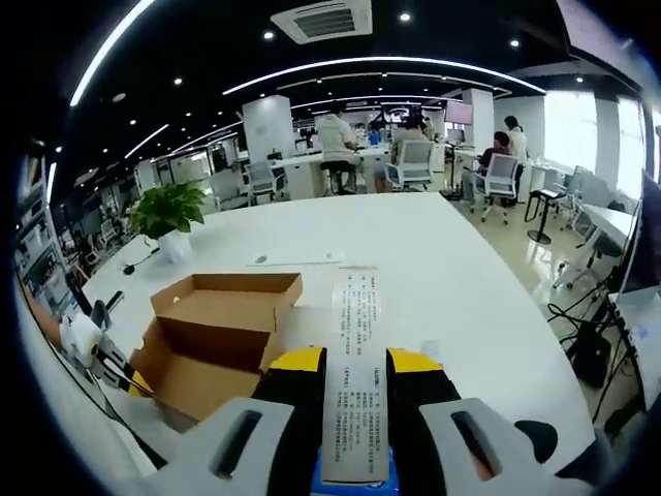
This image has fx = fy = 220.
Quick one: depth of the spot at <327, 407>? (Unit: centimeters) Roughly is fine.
about 7 centimeters

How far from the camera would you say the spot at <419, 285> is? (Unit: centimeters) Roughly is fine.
about 43 centimeters

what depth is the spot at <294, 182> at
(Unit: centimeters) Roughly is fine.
about 319 centimeters

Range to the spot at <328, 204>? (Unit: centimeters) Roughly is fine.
about 102 centimeters

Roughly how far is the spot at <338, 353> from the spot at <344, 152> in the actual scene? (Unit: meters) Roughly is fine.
about 2.65 meters

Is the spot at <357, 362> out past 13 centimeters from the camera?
nope

